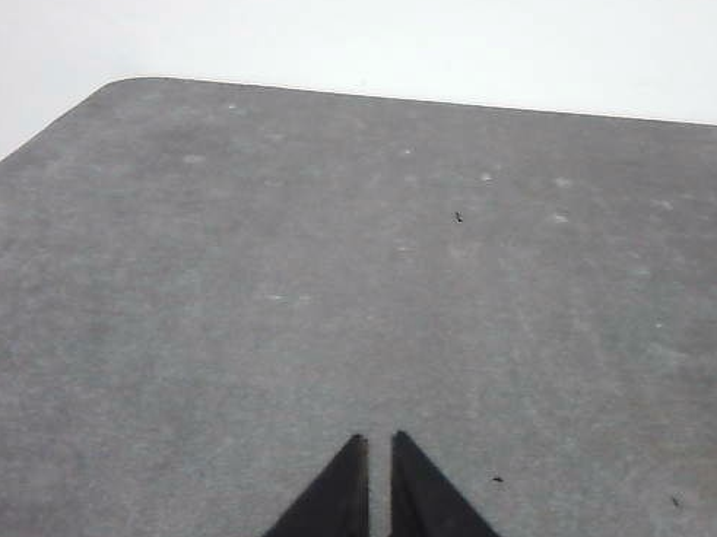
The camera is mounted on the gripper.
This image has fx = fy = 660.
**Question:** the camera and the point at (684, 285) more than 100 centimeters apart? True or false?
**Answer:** false

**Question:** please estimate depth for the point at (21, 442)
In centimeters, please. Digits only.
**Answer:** 27

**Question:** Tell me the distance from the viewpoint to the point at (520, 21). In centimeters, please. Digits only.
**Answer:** 67

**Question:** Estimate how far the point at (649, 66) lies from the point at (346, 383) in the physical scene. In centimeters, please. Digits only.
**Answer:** 55

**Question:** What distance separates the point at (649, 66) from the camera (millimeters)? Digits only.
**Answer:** 686

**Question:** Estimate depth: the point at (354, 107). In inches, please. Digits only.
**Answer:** 27

